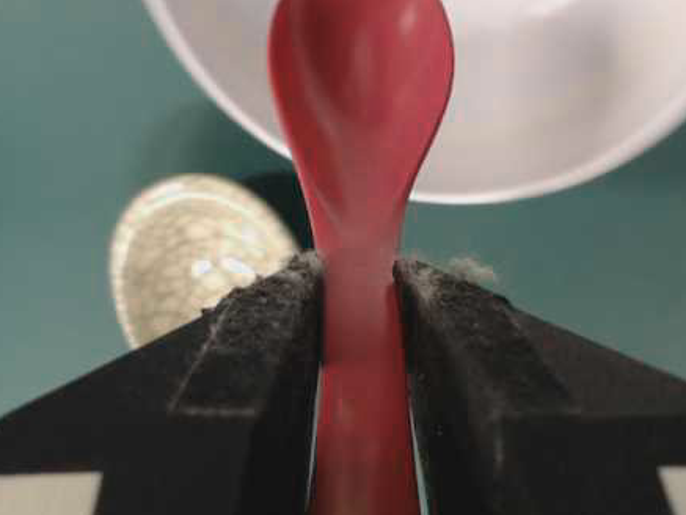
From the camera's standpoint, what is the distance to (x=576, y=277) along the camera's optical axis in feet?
1.042

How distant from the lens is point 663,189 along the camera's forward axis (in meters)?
0.304

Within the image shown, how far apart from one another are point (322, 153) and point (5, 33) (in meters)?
0.216

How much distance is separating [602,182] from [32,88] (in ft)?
0.631

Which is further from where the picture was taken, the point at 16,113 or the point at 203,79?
the point at 16,113

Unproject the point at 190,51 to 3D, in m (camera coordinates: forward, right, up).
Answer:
(0.263, -0.039, 0.053)

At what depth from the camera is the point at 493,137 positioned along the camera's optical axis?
0.266 m

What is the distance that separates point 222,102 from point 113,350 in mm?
139

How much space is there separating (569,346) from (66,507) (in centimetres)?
5.5

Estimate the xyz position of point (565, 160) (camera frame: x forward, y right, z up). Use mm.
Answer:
(250, 55, 24)

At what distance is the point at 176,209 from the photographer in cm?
32.2

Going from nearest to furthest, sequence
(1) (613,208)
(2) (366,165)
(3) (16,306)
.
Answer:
(2) (366,165) < (1) (613,208) < (3) (16,306)

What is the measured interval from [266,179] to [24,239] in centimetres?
9.7

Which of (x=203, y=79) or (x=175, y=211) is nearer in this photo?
(x=203, y=79)

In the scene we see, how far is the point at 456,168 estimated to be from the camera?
0.862 feet

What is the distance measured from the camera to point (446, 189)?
259mm

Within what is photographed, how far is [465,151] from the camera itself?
26.6 centimetres

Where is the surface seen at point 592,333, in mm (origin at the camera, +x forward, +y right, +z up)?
(321, 78, -24)

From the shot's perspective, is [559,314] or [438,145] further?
[559,314]

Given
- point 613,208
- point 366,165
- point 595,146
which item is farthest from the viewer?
point 613,208

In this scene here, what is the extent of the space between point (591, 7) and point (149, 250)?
0.511 ft

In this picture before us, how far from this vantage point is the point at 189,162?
0.341 meters

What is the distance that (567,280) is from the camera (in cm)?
31.9
